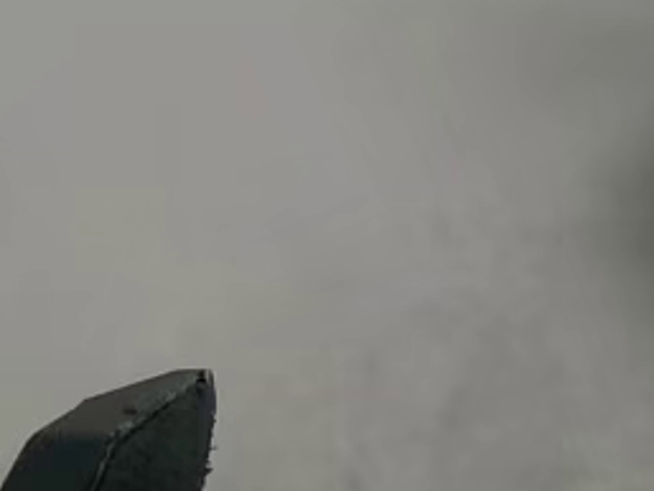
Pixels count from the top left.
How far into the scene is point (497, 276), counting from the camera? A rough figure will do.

7 inches.

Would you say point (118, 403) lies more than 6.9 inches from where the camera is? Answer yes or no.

No.

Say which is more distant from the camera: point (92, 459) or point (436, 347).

Point (436, 347).

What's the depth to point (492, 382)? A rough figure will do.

7 inches.

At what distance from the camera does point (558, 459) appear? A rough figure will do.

7 inches.

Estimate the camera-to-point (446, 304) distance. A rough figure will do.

7 inches.

